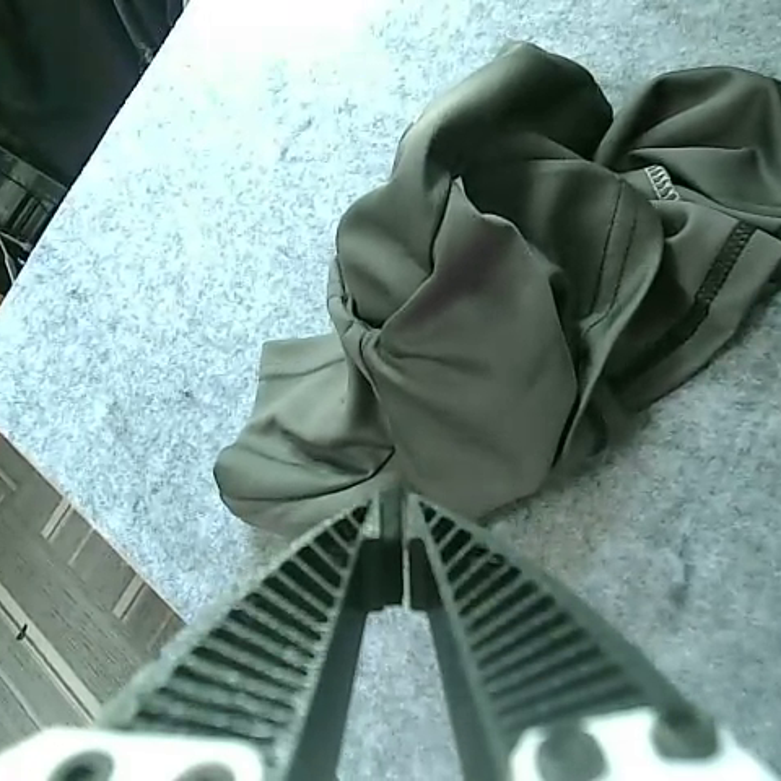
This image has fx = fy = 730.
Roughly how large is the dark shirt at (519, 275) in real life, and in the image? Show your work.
Physical size ≈ 25.5 cm
Edges: (239, 516), (755, 74)
Size in the image = √((755 − 239)² + (516 − 74)²) = 679 px
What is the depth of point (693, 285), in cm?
25.2
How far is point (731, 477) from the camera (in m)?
0.249
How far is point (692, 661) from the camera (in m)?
0.238
